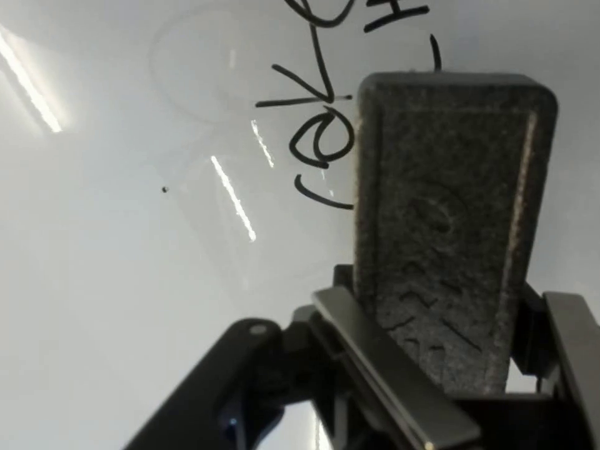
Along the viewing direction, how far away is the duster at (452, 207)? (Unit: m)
I'd say 0.121 m.
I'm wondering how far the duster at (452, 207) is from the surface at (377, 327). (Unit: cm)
Approximately 3.9 cm.
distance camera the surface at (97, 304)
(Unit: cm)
25.9 cm, roughly.
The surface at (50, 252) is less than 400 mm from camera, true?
Yep
